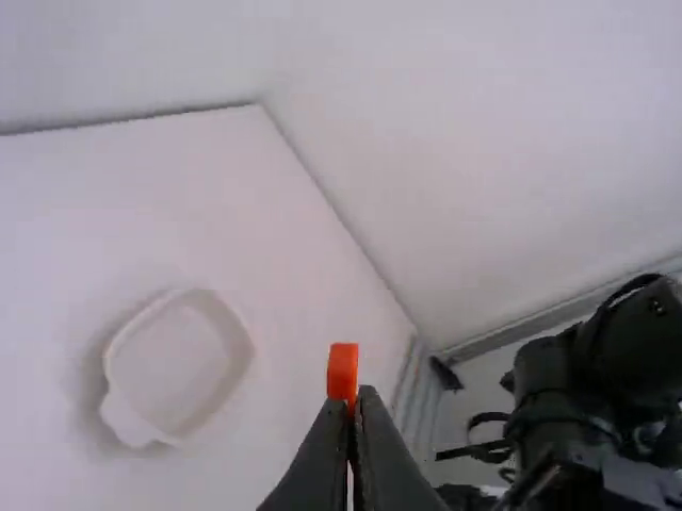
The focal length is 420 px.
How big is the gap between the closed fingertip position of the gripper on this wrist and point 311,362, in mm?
627

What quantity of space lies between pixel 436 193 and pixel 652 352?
0.742m

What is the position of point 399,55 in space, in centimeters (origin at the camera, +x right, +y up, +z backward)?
(10.0, 42.0, -85.2)

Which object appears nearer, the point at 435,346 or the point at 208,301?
the point at 208,301

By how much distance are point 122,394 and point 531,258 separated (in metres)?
0.832

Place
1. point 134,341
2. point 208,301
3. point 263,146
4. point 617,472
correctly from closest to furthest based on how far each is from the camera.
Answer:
point 617,472, point 134,341, point 208,301, point 263,146

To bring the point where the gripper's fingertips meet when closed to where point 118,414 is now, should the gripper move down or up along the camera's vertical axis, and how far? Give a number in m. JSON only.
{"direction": "down", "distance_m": 0.110}

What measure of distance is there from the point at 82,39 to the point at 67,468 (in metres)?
0.426

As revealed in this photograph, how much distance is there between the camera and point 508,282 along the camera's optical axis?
966mm

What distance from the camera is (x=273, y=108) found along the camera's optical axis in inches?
38.86

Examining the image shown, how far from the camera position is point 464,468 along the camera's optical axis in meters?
0.934

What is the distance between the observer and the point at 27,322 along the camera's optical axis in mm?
397

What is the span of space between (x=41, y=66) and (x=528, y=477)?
56.6cm

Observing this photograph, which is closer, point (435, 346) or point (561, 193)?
point (561, 193)

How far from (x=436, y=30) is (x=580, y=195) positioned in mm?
443

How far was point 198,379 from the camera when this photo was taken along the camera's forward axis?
0.513 meters

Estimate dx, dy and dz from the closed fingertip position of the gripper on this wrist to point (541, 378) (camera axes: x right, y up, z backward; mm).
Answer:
(122, -42, -170)

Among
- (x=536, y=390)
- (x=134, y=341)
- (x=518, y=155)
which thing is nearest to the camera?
(x=536, y=390)

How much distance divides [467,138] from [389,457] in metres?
0.895

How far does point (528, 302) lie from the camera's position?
96.9 cm

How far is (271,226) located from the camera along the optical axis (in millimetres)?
795

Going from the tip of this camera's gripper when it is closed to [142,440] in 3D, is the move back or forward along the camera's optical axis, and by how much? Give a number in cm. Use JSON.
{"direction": "forward", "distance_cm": 29.5}

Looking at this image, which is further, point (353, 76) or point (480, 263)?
point (480, 263)

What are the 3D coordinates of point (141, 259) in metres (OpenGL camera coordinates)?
(-0.269, 0.000, -0.532)

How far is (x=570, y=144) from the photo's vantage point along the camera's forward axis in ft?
2.693

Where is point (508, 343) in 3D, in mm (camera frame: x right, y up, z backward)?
(378, -200, -988)

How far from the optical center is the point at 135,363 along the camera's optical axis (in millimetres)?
460
